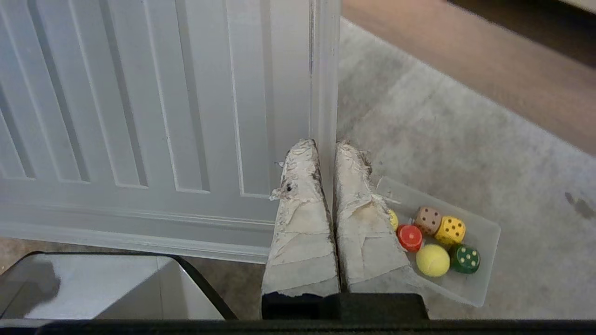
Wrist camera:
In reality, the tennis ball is 66 mm wide.
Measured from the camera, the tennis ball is 621 mm away.
